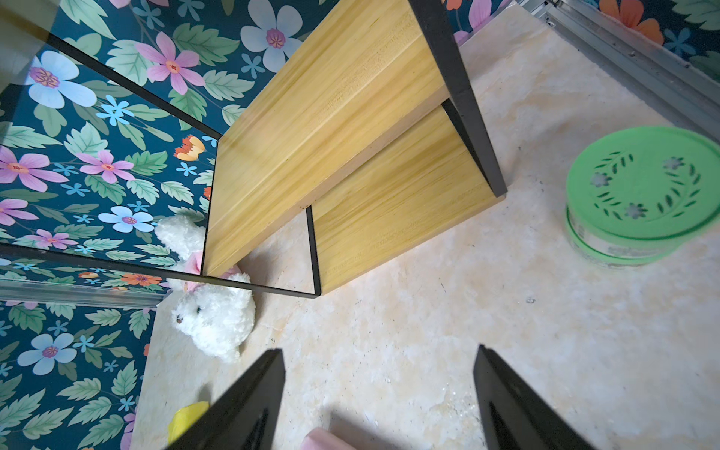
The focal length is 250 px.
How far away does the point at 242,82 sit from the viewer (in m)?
0.39

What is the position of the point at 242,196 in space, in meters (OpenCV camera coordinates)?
(-0.134, -0.022, 0.261)

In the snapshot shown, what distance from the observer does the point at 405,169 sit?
1.193ft

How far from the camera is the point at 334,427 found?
1.034 feet

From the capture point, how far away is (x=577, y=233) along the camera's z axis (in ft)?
0.62

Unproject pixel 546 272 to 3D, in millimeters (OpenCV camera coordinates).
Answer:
(165, 47, 238)

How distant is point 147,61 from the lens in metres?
0.34

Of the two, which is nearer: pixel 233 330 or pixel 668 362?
pixel 668 362

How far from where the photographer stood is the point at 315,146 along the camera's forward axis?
0.21m

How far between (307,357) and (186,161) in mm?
407

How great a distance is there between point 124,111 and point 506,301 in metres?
0.58

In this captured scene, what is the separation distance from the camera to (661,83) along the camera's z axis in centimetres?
25.8

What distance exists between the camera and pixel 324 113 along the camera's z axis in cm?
21.8

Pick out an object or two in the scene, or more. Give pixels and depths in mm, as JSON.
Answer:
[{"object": "green-lidded jar", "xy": [638, 183], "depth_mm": 147}]

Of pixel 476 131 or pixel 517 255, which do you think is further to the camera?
pixel 517 255

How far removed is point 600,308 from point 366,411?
258 mm

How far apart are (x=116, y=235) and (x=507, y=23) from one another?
857 mm

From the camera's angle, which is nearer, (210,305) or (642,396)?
(642,396)
